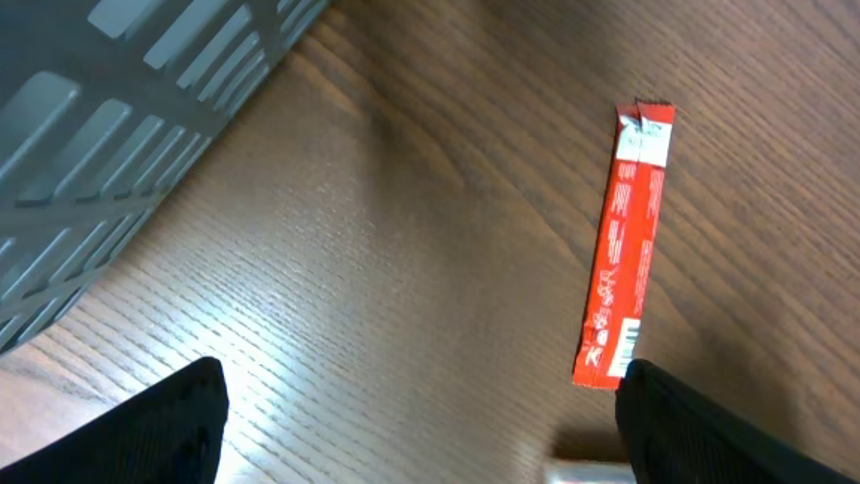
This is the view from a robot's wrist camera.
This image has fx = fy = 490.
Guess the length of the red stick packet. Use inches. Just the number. 6.2
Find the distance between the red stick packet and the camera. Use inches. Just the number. 10.3
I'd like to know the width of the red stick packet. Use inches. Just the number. 1.1
